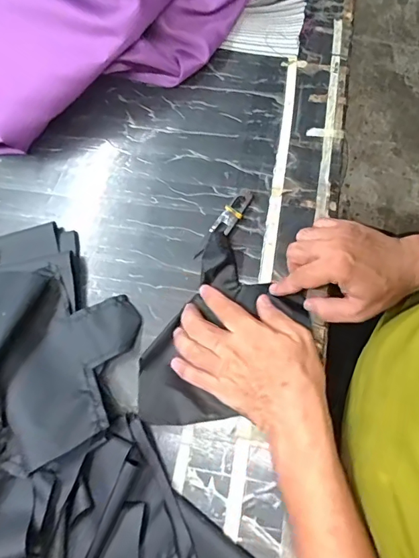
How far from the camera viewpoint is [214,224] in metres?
0.517

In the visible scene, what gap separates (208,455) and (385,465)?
7.71 inches

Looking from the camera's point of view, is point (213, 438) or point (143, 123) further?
point (143, 123)

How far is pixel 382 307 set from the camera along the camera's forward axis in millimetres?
426

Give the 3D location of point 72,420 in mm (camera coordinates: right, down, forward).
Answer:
(-121, 122, 468)

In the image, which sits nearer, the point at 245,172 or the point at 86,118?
the point at 245,172

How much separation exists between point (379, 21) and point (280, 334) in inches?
59.04

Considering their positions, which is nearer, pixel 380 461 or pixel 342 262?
pixel 380 461

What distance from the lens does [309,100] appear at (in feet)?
1.733

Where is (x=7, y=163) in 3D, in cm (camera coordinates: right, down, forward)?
(-25.9, -16.1, 59.3)

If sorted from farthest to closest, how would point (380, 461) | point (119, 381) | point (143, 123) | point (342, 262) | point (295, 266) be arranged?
point (143, 123), point (119, 381), point (295, 266), point (342, 262), point (380, 461)

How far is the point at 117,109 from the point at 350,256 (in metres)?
0.379

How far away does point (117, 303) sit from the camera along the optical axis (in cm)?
51.7

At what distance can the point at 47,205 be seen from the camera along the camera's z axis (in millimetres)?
572

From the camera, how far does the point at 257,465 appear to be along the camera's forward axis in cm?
46.8

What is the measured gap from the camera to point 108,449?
470 mm

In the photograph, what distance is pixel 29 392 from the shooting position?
1.574 feet

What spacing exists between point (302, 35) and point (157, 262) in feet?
1.230

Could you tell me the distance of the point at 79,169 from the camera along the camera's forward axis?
0.572 m

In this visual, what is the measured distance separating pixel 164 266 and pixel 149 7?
1.045 ft

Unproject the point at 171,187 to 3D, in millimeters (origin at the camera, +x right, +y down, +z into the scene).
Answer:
(-45, -121, 542)

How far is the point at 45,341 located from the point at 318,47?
50.3cm

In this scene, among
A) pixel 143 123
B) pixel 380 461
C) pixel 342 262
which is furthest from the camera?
pixel 143 123
